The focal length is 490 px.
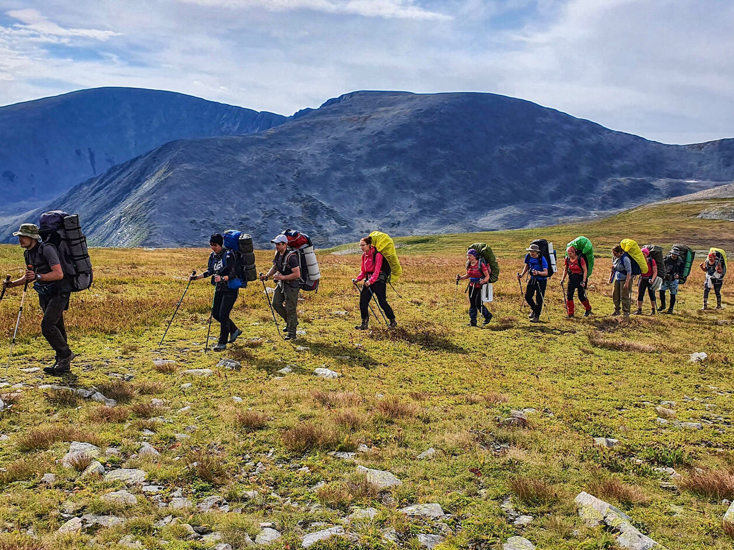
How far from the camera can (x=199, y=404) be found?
9.06 meters

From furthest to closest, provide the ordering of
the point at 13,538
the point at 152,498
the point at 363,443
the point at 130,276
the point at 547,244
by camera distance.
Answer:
the point at 130,276 → the point at 547,244 → the point at 363,443 → the point at 152,498 → the point at 13,538

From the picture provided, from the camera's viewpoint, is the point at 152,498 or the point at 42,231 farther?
the point at 42,231

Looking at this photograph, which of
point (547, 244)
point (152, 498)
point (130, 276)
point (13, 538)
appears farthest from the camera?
point (130, 276)

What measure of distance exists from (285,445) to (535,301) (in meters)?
15.3

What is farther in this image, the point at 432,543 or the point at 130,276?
the point at 130,276

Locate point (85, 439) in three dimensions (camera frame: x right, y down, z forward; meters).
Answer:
(-4.09, 2.40, 7.06)

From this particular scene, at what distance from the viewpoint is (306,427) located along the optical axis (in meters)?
7.64

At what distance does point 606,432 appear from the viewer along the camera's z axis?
835 cm

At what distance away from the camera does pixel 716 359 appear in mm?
13096

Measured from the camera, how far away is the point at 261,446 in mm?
7352

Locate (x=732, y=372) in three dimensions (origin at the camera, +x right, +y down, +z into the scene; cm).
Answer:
(913, 244, 1224)

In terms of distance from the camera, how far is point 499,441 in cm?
787

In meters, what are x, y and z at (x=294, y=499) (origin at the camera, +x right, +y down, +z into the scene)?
(-0.89, 2.75, 5.96)

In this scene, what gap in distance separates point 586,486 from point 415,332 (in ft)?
32.7

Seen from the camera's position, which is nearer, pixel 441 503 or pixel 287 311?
pixel 441 503

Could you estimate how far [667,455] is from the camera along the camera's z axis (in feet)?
24.1

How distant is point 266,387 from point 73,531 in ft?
17.3

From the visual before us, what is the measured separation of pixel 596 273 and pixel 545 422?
3332cm

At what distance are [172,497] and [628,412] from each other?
823cm

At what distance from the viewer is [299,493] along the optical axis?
6.13m

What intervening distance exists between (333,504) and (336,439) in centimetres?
169

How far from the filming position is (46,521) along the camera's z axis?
16.9 ft
